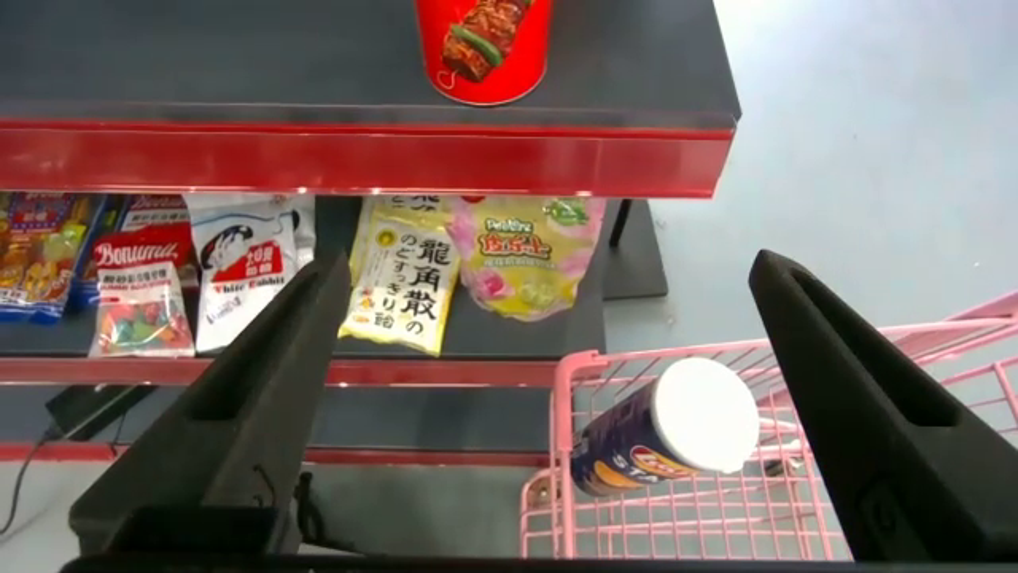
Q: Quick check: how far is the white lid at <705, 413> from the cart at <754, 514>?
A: 85.3 centimetres
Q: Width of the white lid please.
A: 6.5 centimetres
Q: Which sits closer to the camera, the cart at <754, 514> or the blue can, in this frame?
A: the blue can
